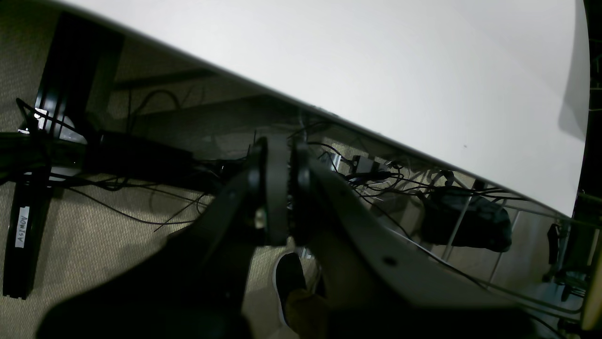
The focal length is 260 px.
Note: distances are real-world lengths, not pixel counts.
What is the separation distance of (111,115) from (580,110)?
88.0cm

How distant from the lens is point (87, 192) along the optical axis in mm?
648

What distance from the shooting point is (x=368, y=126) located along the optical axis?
13.1 cm

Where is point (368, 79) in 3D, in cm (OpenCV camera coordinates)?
(3.4, -4.5, 12.8)

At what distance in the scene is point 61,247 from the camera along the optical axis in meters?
0.63

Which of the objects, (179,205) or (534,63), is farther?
(179,205)

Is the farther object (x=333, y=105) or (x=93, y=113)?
(x=93, y=113)

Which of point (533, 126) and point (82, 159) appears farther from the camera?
point (82, 159)

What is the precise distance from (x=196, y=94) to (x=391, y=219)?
0.85 meters

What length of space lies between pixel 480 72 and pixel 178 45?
0.19 metres

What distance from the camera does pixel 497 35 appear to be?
0.591 feet

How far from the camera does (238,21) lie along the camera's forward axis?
0.10m

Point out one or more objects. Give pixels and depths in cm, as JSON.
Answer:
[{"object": "power strip", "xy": [141, 159], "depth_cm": 68.2}]

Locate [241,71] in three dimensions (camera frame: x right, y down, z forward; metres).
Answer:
(-0.022, -0.037, 0.098)

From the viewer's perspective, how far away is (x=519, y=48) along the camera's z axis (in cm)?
19.9

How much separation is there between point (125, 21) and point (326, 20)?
7.6 centimetres

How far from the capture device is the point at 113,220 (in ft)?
2.24

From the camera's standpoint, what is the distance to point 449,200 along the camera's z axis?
996 millimetres
